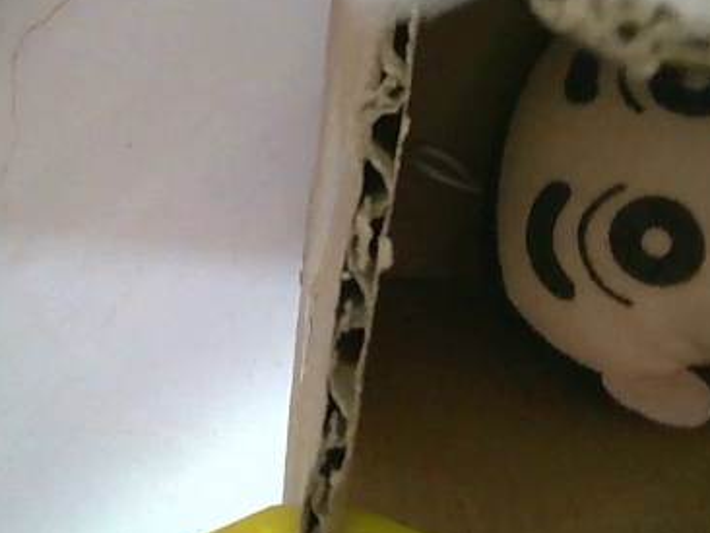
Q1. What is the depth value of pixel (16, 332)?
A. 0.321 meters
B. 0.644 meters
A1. A. 0.321 meters

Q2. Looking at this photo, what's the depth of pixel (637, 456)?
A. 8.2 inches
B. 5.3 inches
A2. A. 8.2 inches

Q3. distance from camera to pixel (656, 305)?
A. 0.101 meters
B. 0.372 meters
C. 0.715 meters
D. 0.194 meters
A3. D. 0.194 meters

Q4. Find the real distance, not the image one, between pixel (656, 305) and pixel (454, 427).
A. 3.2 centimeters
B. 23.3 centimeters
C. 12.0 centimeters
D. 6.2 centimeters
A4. D. 6.2 centimeters

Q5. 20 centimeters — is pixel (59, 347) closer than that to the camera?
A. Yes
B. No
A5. B. No

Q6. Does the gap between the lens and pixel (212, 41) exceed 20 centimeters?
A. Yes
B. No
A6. A. Yes

